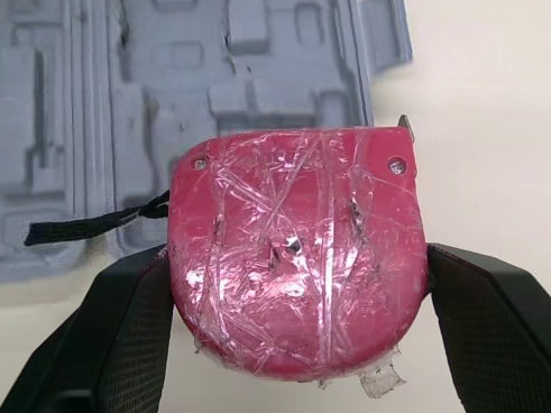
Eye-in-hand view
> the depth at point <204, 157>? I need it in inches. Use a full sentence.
The distance between the lens and point <204, 157> is 4.0 inches.
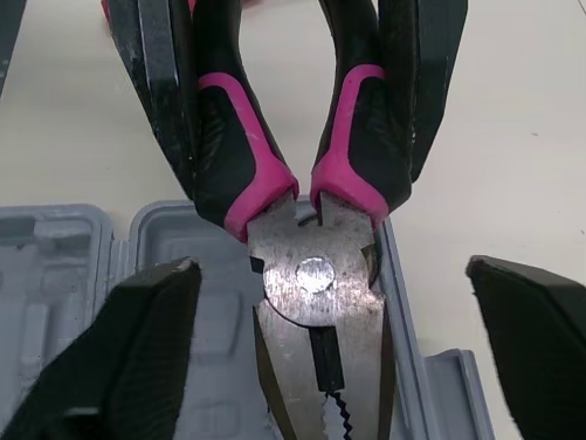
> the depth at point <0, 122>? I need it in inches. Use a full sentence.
The distance between the lens and point <0, 122> is 9.9 inches.
